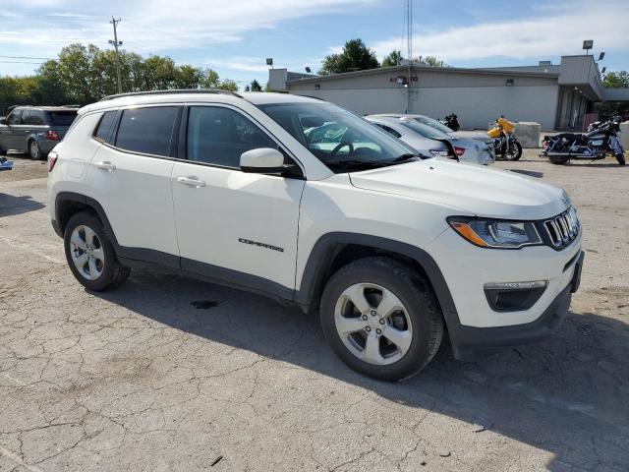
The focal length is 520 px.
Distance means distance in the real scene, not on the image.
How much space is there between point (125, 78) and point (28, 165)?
67.3 meters

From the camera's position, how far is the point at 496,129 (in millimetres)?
16578

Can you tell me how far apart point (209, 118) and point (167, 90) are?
2.25ft

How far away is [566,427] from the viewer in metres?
2.84

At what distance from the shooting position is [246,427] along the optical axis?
2.86 meters

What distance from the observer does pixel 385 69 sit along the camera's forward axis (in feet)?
121

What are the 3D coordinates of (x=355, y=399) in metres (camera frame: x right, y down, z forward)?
(0.24, 0.98, 3.11)

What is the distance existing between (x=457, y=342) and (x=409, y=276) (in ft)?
1.51

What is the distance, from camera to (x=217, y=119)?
12.8ft

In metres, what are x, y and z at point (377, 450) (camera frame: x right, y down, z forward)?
(0.32, 1.10, 2.66)

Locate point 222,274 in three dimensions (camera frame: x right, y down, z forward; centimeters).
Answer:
(-68, 29, 385)

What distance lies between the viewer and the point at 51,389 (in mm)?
3236

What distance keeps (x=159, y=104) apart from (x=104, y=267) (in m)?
1.53

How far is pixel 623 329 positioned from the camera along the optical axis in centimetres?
399

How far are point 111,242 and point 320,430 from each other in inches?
104

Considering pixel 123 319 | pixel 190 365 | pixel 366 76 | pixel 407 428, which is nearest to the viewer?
pixel 407 428

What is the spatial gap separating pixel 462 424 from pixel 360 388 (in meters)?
0.64

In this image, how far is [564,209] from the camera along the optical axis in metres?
3.30

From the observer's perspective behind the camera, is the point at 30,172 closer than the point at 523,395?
No

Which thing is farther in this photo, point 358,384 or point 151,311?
point 151,311

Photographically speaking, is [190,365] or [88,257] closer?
[190,365]

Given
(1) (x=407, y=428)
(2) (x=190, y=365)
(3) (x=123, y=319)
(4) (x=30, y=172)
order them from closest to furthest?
1. (1) (x=407, y=428)
2. (2) (x=190, y=365)
3. (3) (x=123, y=319)
4. (4) (x=30, y=172)

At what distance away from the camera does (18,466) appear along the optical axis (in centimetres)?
256
